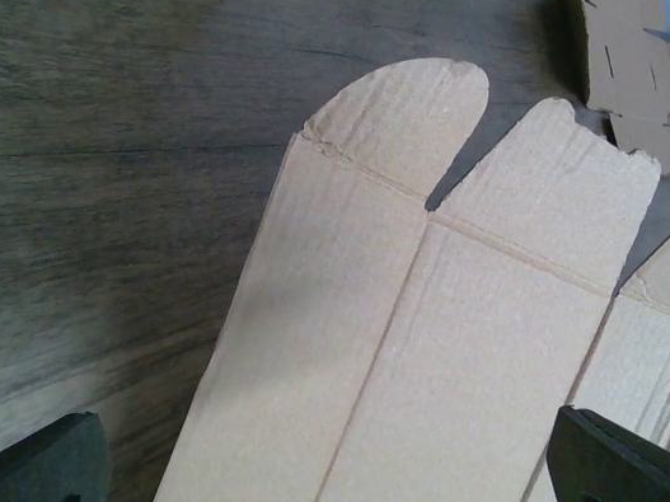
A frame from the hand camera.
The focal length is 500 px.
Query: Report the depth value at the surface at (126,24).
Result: 7.0 in.
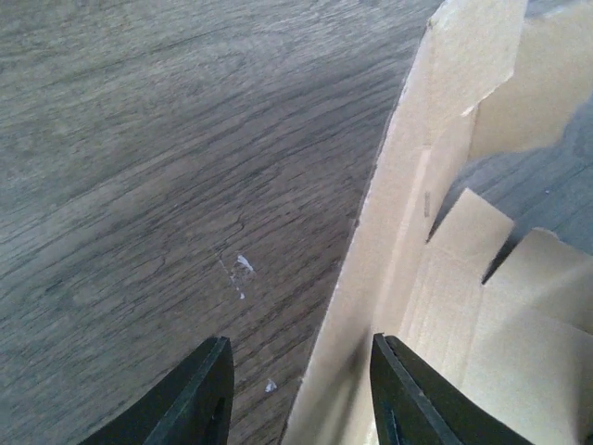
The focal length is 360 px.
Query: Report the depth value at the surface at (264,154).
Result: 8.4 in.
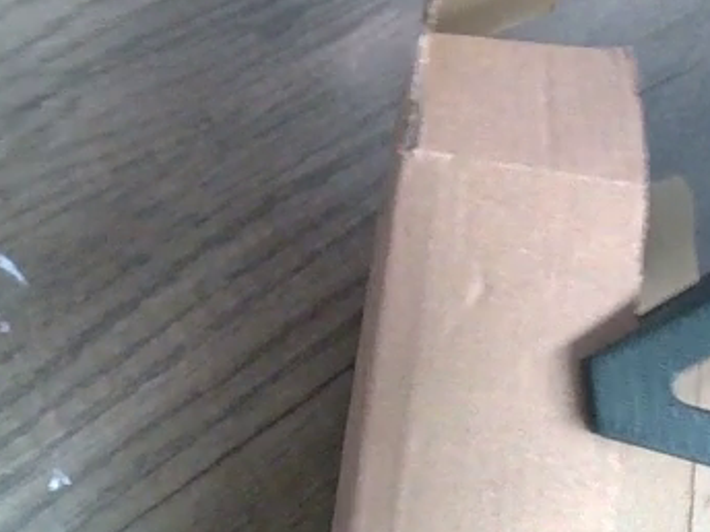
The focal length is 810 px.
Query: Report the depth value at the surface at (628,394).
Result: 5.7 in.
